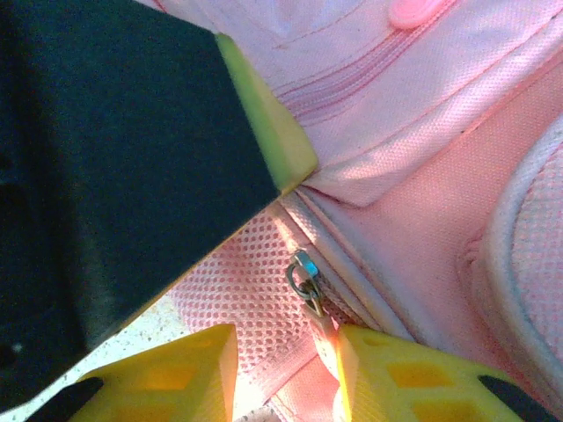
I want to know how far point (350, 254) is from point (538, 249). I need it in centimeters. 4.4
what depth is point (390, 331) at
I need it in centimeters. 8.6
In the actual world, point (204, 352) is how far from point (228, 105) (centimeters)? 5.1
